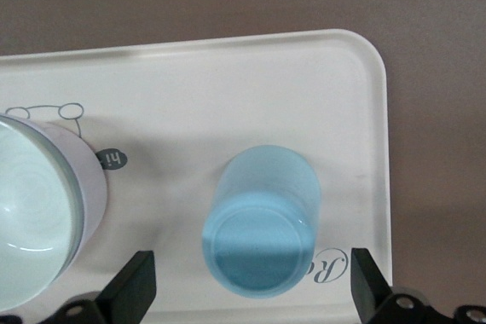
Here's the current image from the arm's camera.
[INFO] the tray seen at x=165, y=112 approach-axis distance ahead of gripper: 7.9 centimeters
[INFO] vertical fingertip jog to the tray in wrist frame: up 6.9 centimeters
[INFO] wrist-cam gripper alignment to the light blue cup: right 0.3 centimeters; up 1.7 centimeters
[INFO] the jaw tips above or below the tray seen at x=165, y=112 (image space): below
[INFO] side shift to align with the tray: left 6.8 centimeters
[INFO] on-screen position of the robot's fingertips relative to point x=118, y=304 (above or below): above
